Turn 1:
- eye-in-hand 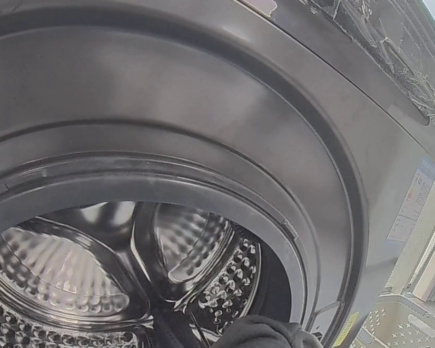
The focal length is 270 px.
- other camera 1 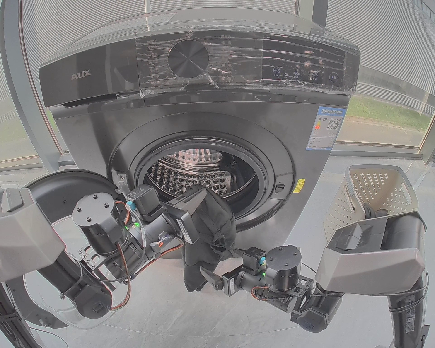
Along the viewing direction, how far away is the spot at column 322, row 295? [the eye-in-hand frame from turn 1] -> Around 9.9 in.
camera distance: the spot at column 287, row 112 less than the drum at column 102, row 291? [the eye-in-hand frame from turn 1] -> yep
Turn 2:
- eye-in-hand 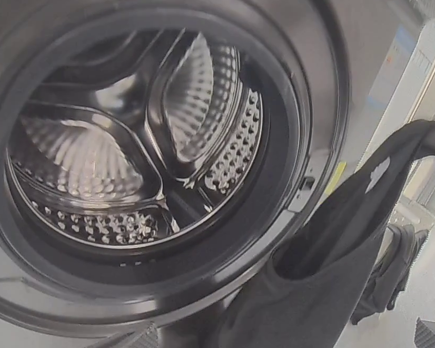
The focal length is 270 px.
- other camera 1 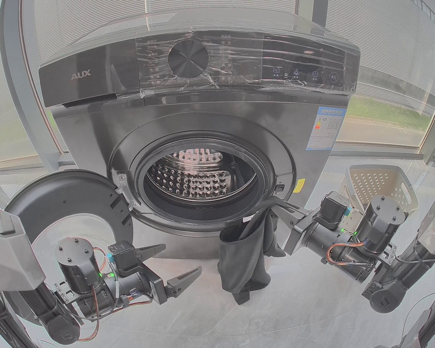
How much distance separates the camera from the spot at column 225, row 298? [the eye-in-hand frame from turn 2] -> Somewhere near 16.5 in.
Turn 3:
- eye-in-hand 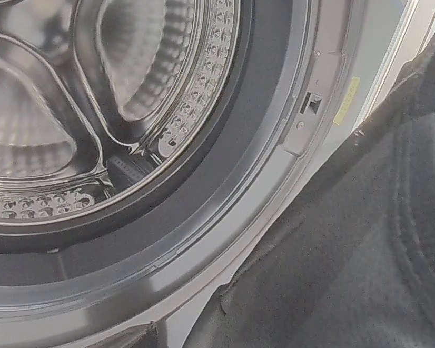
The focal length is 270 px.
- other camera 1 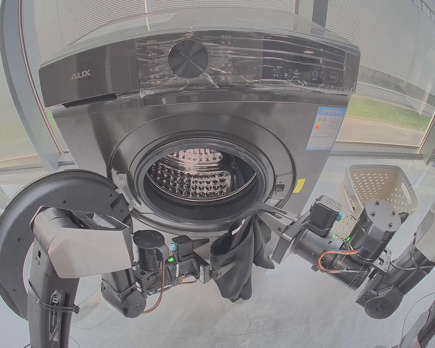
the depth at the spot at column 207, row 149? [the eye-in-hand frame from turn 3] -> I'd estimate 10.3 in.
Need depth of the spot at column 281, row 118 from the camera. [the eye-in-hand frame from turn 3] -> That's 8.8 in.
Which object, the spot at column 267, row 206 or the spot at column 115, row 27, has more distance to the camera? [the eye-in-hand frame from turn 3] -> The spot at column 115, row 27 is the farther one.
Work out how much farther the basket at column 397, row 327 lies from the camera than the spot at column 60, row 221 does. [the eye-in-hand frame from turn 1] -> Depth difference is 11.7 in.
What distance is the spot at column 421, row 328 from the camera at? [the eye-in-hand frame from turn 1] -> 25.2 in or so.
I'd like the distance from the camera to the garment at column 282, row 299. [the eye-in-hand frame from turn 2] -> About 8.5 in.
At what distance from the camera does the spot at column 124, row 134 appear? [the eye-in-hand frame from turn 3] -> It's about 18.7 in away.
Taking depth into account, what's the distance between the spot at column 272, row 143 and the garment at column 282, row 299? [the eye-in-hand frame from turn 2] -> roughly 7.8 in
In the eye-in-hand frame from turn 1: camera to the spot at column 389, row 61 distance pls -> The spot at column 389, row 61 sits about 6.7 in away.
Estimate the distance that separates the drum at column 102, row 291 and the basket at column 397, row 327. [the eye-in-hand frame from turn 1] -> ~35.4 in
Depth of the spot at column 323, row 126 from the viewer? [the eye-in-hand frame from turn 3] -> Close to 10.3 in.
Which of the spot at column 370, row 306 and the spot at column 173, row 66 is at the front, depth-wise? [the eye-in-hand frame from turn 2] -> The spot at column 173, row 66, I think.
